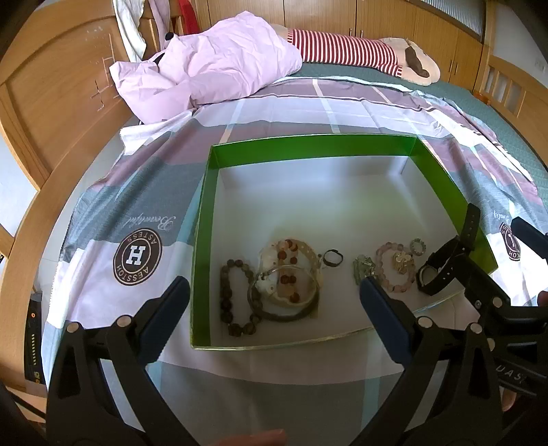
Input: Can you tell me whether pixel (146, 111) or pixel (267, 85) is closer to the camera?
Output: Pixel (146, 111)
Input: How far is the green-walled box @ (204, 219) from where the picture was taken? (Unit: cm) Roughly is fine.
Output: About 18 centimeters
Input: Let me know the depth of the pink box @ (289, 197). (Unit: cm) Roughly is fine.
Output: This image doesn't seem to have a pink box in it.
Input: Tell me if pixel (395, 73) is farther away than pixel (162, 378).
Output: Yes
